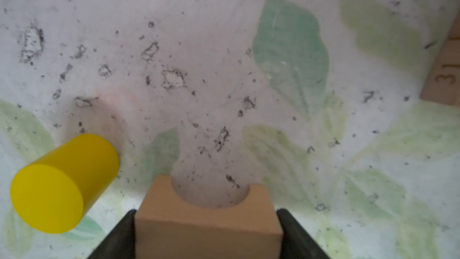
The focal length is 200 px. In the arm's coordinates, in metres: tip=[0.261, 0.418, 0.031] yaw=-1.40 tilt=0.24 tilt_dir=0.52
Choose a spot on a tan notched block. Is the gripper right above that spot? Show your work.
Tan notched block: at (208, 230)
Spot straight below the gripper: (205, 221)
Gap right in the picture: about 0.003 m
Gap up in the picture: about 0.009 m (measured in the arm's xy plane; from this camera angle, the point appears below the landing spot)
Picture right, in the arm's axes = (cos(yaw), sin(yaw)) = (cos(-1.40), sin(-1.40)) = (0.170, -0.985)
Picture up, in the arm's axes = (-sin(yaw), cos(yaw)) = (0.985, 0.170)
Move = gap right * picture right + gap up * picture up = 0.003 * (0.170, -0.985) + 0.009 * (0.985, 0.170) = (0.009, -0.001) m
Goal = tip + move = (0.261, 0.418) + (0.009, -0.001) = (0.270, 0.417) m
Length of the move = sqrt(0.009^2 + (-0.001)^2) = 0.009 m
Lined up (within 0.02 m)? 0.009 < 0.02, so yes
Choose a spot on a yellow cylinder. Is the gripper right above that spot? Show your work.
Yellow cylinder: at (63, 182)
Spot straight below the gripper: (205, 221)
Gap right in the picture: about -0.052 m
Gap up in the picture: about 0.025 m
Picture right, in the arm's axes = (cos(yaw), sin(yaw)) = (cos(-1.40), sin(-1.40)) = (0.170, -0.985)
Picture up, in the arm's axes = (-sin(yaw), cos(yaw)) = (0.985, 0.170)
Move = gap right * picture right + gap up * picture up = -0.052 * (0.170, -0.985) + 0.025 * (0.985, 0.170) = (0.016, 0.055) m
Goal = tip + move = (0.261, 0.418) + (0.016, 0.055) = (0.277, 0.473) m
Length of the move = sqrt(0.016^2 + 0.055^2) = 0.057 m
Lined up (within 0.02 m)? 0.057 >= 0.02, so no
